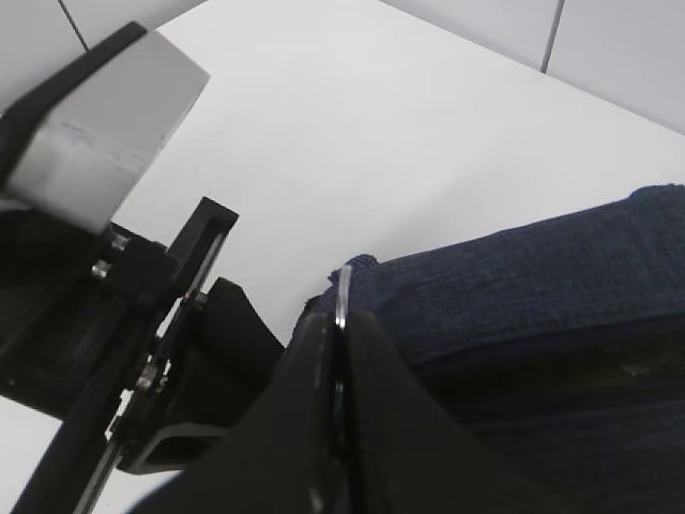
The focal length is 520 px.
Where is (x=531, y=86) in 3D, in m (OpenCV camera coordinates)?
(0.190, -0.155, 0.540)

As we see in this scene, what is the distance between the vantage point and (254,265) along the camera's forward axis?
0.440m

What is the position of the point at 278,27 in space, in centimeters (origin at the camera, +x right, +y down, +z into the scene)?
(-8.4, -26.6, 66.7)

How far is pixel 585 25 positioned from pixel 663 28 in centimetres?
6.8

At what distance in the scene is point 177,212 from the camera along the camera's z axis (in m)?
0.489

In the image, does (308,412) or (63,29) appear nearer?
(308,412)

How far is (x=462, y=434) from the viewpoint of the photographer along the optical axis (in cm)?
7.3

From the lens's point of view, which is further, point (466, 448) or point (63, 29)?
point (63, 29)

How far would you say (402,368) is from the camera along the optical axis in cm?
9.2

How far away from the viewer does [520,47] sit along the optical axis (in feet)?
1.811

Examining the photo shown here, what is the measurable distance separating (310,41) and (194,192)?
258 mm

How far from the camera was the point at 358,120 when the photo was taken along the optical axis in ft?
1.769

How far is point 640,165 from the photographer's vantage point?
17.98 inches

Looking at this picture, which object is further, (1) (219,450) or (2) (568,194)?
(2) (568,194)

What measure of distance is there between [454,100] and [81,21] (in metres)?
0.444

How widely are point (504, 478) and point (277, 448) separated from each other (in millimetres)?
28

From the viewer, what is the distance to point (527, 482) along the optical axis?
61 millimetres
